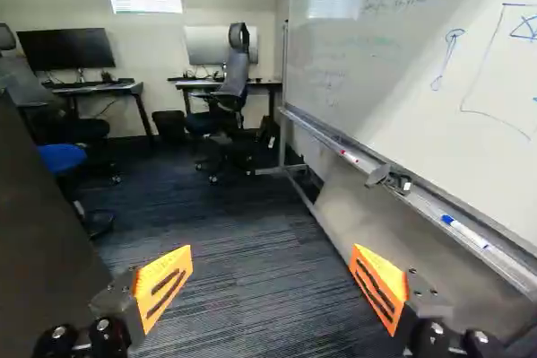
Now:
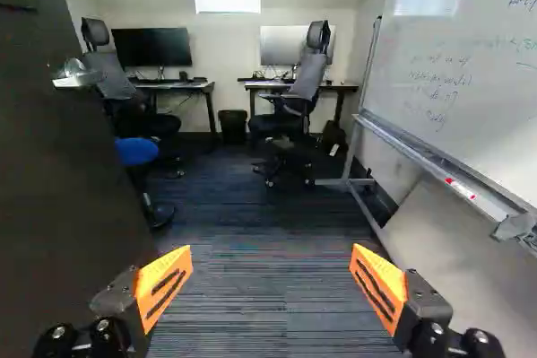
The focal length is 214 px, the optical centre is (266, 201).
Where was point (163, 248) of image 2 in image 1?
[107, 255]
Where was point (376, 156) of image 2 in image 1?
[305, 144]
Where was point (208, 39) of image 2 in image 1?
[130, 39]
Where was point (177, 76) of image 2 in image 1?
[99, 78]
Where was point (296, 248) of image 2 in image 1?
[242, 232]
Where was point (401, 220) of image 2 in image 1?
[326, 194]
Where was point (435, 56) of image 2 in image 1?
[325, 54]
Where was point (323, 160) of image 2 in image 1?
[260, 151]
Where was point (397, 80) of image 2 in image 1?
[304, 75]
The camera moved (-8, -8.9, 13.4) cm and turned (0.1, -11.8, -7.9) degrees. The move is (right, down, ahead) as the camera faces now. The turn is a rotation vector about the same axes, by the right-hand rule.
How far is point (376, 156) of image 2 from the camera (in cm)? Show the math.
In image 1: (305, 144)
Lens distortion: small
Without the rotation = (305, 144) rotated by (-0.1, 11.8, 7.9) degrees = (361, 150)
Parallax in x = 361 - 376 = -15 px
Pixels from centre = 361 - 266 = 95 px
Depth = (focal length · move right - pixels from centre · move ahead) / parallax = (214 · (-8) - 95 · 13.4) / (-15) = (-1712 - 1273) / (-15) = -2985 / (-15) = 199.0 cm
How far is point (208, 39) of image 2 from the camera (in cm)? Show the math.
In image 1: (130, 39)
Lens distortion: small
Without the rotation = (130, 39) rotated by (-0.1, 11.8, 7.9) degrees = (206, 41)
Parallax in x = 206 - 208 = -2 px, too small to triangulate
Estimated depth ≈ 251.7 cm
